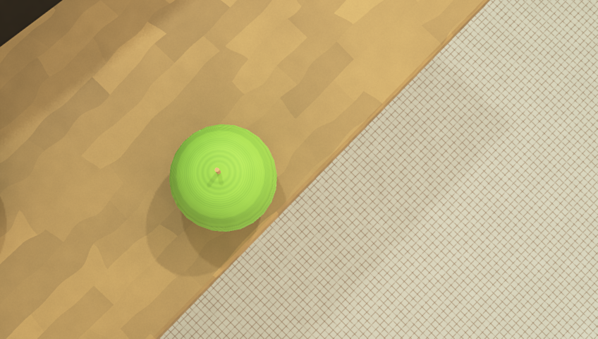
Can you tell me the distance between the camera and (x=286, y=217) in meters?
1.397

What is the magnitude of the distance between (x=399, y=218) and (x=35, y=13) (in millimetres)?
992

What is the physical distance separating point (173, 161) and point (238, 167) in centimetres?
4.3

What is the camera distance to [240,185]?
431mm

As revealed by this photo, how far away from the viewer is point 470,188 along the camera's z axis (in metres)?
1.406

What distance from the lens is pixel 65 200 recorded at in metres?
0.487

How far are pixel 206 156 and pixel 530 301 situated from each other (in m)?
1.092

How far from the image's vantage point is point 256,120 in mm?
495

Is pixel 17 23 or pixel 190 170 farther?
pixel 17 23

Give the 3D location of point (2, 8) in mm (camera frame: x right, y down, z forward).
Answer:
(-182, -99, 462)

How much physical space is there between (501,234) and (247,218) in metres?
1.039

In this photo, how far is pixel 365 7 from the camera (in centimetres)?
50.5

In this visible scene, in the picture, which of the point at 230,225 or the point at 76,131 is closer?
the point at 230,225

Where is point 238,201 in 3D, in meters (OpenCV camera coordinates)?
(-0.035, 0.018, 0.433)

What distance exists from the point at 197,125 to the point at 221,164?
72 millimetres

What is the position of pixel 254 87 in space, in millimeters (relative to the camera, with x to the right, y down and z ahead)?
(-30, -54, 497)

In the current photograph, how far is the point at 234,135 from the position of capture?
1.448ft

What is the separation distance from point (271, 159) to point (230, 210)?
40 mm

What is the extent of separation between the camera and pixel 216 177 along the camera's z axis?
42.9 centimetres

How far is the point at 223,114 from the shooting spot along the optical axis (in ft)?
1.624
